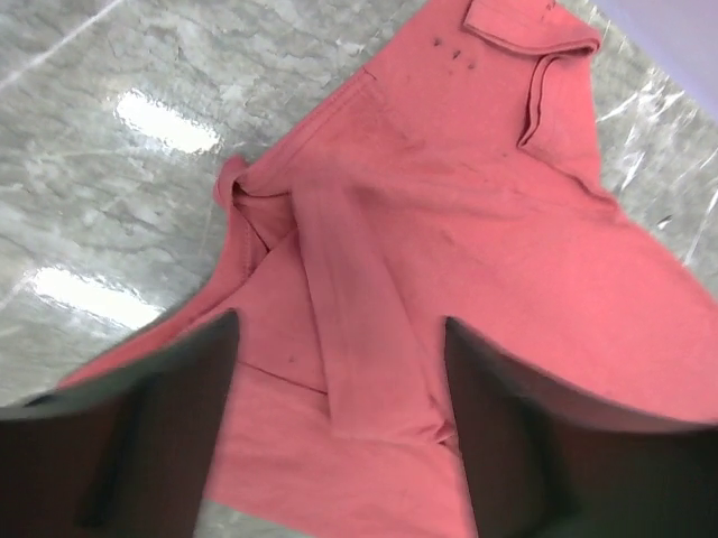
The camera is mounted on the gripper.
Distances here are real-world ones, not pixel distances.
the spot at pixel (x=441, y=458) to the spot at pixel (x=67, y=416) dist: 342 mm
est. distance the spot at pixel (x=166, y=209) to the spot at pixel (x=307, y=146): 92 mm
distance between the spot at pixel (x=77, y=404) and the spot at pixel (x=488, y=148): 294 mm
